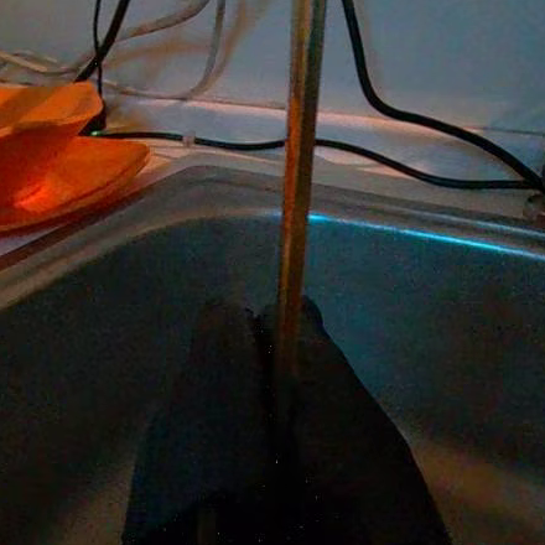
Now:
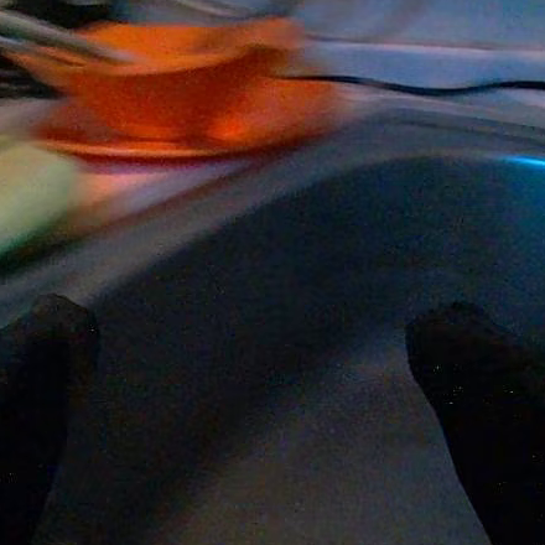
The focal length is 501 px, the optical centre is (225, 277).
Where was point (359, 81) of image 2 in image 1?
[178, 136]
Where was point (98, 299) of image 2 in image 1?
out of view
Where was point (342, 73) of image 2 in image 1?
[162, 128]
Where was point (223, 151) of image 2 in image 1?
[22, 223]
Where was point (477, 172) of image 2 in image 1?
[270, 228]
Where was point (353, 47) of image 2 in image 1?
[169, 104]
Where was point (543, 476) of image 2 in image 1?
on the gripper
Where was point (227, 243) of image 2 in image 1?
[16, 325]
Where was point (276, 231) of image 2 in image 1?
[75, 303]
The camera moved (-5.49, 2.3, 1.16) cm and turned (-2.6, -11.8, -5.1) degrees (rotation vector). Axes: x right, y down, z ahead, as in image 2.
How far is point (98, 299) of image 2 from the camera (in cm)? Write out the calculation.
Match in image 1: out of view, so can't triangulate
Estimated depth ≈ 20.6 cm
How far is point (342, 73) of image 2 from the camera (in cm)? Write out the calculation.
Match in image 1: (162, 128)
Lens distortion: small
With the camera's turn undone = (162, 128) rotated by (2.6, 11.8, 5.1) degrees = (280, 103)
Disparity in x = 280 - 342 = -62 px
Pixels from centre = 280 - 225 = 55 px
Depth = (focal length * move right - pixels from centre * move ahead) / disparity = (501 * (-5.49) - 55 * 1.16) / (-62) = (-2750.49 - 63.8) / (-62) = -2814.29 / (-62) = 45.4 cm
